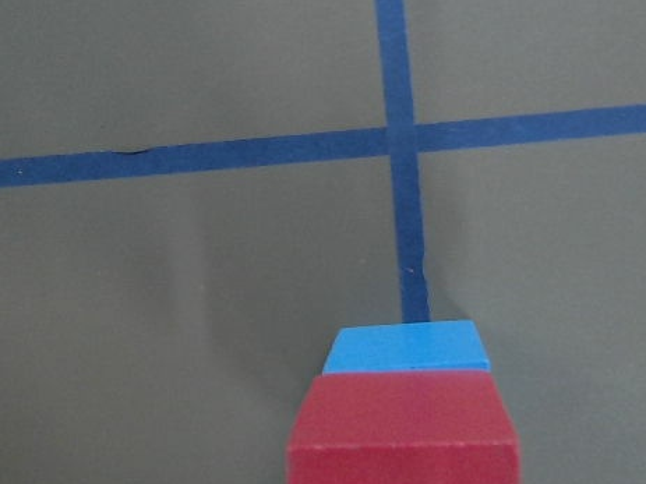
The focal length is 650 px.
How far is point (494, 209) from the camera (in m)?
0.23
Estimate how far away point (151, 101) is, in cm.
23.1
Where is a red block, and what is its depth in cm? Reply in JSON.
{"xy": [388, 447], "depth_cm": 13.8}
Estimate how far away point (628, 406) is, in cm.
23.5
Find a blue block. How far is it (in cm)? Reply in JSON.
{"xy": [373, 348], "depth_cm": 20.5}
